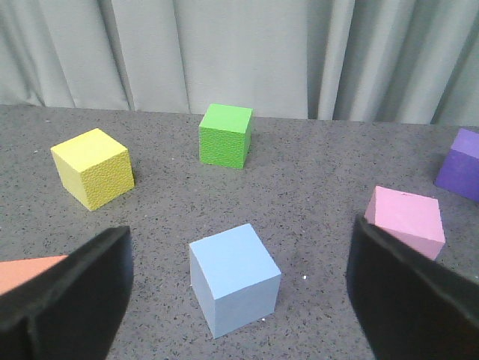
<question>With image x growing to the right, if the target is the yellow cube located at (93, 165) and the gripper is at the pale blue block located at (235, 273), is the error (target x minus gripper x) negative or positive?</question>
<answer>Negative.</answer>
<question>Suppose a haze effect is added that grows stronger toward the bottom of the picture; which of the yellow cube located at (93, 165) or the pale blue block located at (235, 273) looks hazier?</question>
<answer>The pale blue block.</answer>
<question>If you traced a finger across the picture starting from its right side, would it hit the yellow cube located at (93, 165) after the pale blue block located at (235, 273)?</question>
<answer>Yes.</answer>
